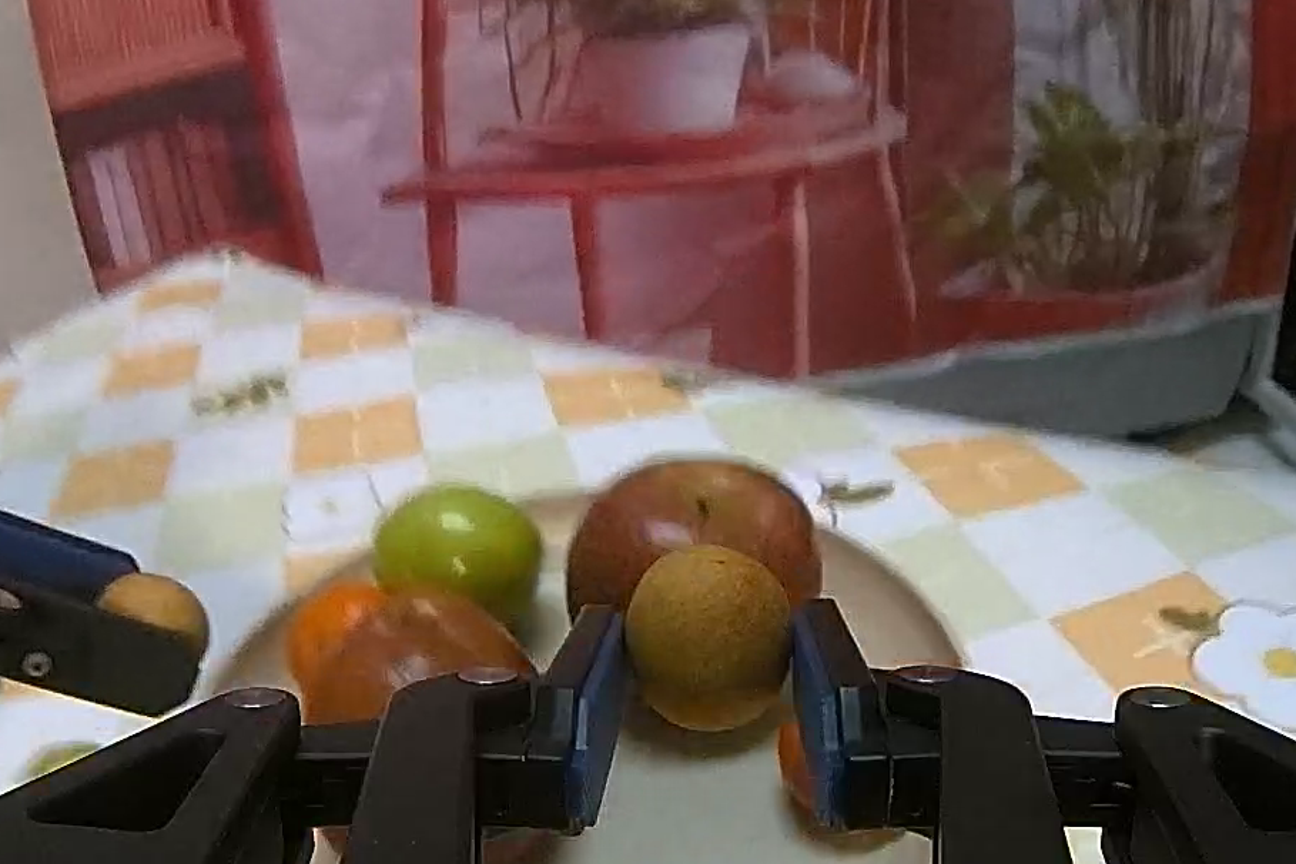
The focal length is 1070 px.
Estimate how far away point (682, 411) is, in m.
0.426
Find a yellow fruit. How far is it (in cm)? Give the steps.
Pixel: (705, 626)
Edges: (707, 546), (707, 730)
Size in the image = 730 − 546 = 184 px
True size ≈ 2.5 cm
Distance = focal length × true size / size in the image = 1070 × 2.5 / 184 = 14.5 cm
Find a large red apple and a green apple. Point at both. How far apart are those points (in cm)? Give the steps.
Large red apple: at (657, 511), depth ≈ 25.8 cm
Green apple: at (468, 542), depth ≈ 27.9 cm
Gap in the image plane ≈ 5.3 cm
Depth gap = 27.9 − 25.8 = 2.1 cm
Total distance = √(gap in the image plane² + depth gap²) = √(5.3² + 2.1²) = 5.7 cm
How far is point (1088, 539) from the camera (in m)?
0.328
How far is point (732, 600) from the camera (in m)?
0.139
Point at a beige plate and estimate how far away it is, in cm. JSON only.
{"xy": [697, 831], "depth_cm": 23.3}
